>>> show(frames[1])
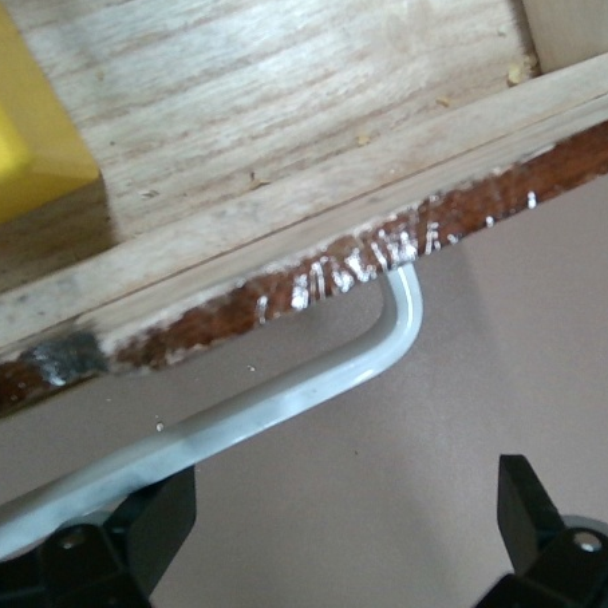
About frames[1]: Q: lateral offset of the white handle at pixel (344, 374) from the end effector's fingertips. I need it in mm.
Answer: right: 2 mm
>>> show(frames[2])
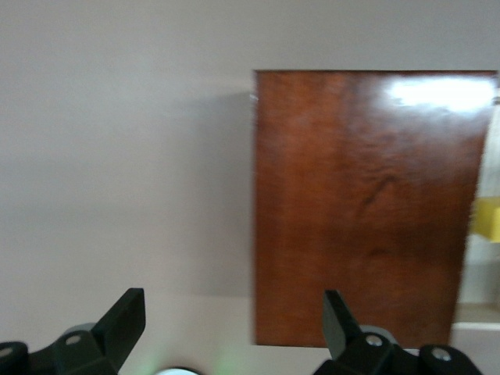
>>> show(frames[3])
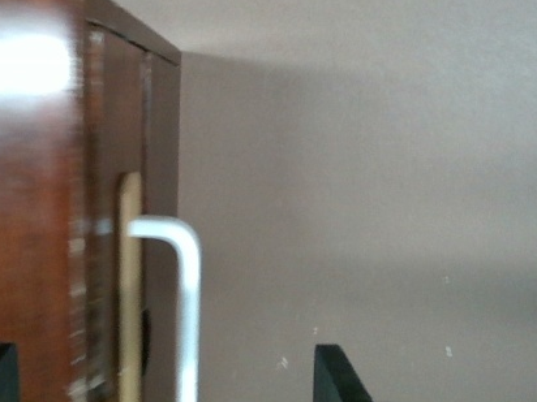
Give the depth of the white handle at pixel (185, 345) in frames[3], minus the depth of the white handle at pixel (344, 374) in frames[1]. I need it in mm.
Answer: 102 mm
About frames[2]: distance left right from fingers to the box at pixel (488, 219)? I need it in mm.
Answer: right: 333 mm
